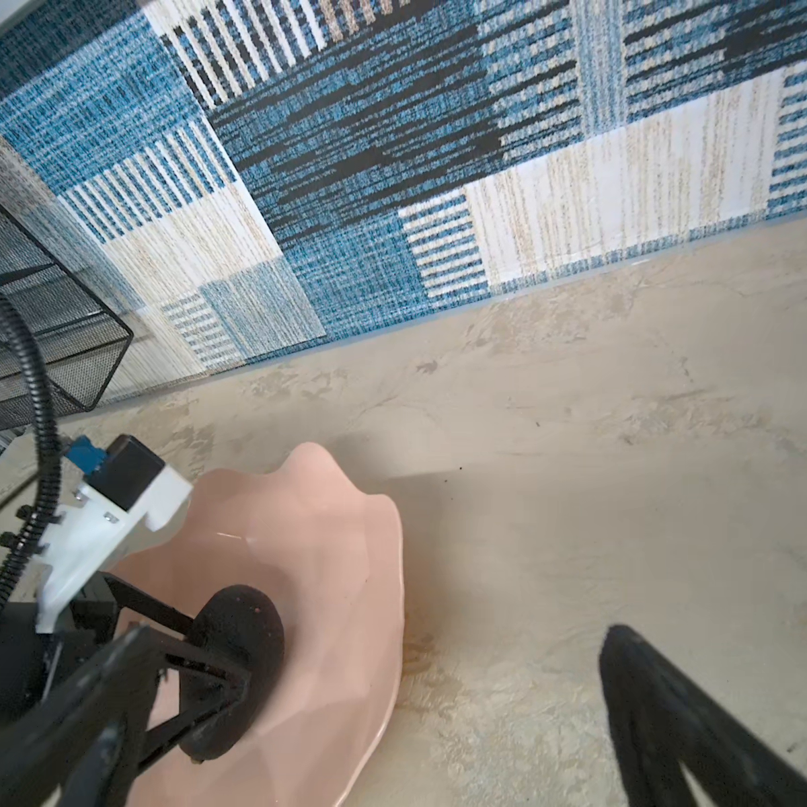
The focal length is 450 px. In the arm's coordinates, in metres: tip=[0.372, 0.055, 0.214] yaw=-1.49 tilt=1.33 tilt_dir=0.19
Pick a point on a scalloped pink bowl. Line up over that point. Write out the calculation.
Scalloped pink bowl: at (290, 533)
Spot straight below the gripper: below the image
Error right in the image ≈ -0.159 m
Error up in the image ≈ 0.174 m
Image right, in the arm's axes = (cos(yaw), sin(yaw)) = (cos(-1.49), sin(-1.49)) = (0.081, -0.997)
Image up, in the arm's axes = (-sin(yaw), cos(yaw)) = (0.997, 0.081)
Move = error right · image right + error up · image up = -0.159 · (0.081, -0.997) + 0.174 · (0.997, 0.081) = (0.161, 0.173) m
New position = tip + move = (0.372, 0.055) + (0.161, 0.173) = (0.533, 0.228) m
Distance to move = √(0.161² + 0.173²) = 0.236 m
Lined up to begin with (within 0.02 m)? 0.236 ≥ 0.02, so no
